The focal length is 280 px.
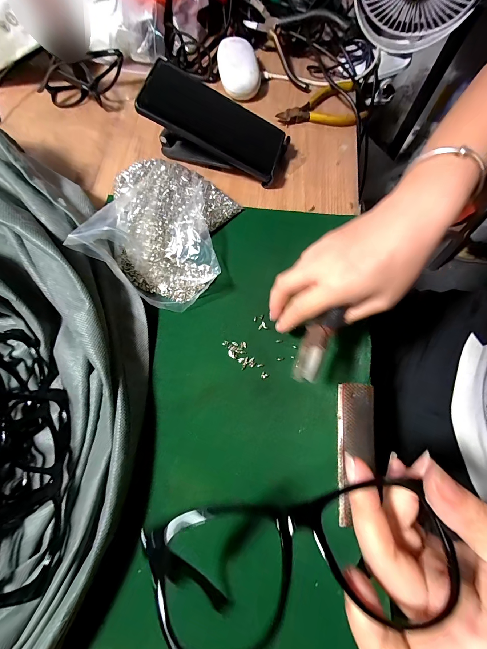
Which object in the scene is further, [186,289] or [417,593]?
[186,289]

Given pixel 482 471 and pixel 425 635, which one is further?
pixel 482 471

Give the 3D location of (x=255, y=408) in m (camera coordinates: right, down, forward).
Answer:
(0.011, 0.081, 0.268)

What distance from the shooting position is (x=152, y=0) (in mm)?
397

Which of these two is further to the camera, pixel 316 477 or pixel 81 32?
pixel 81 32

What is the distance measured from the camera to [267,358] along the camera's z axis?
11.06 inches

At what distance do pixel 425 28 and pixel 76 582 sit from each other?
744 millimetres

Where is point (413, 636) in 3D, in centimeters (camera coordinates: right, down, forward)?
(6.5, 12.0, 10.7)

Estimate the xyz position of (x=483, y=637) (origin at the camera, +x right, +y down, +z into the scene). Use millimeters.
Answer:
(89, 116, 103)

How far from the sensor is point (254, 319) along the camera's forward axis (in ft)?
0.97

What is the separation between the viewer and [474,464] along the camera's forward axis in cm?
27.8

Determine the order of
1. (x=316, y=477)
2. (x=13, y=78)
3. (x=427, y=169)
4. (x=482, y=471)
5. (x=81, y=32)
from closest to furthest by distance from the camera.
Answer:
(x=427, y=169), (x=316, y=477), (x=482, y=471), (x=81, y=32), (x=13, y=78)

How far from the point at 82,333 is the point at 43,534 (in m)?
0.16

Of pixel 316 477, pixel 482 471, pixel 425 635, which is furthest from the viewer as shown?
pixel 482 471

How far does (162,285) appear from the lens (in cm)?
30.4

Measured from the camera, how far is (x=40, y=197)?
268 millimetres

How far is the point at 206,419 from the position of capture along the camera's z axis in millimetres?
265

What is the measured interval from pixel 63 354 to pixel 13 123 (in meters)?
0.37

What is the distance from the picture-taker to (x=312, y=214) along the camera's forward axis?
33.6cm

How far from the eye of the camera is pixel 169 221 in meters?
0.31

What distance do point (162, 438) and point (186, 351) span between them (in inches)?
3.35

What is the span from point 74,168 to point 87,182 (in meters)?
0.03

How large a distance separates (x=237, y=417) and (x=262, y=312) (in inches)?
4.31
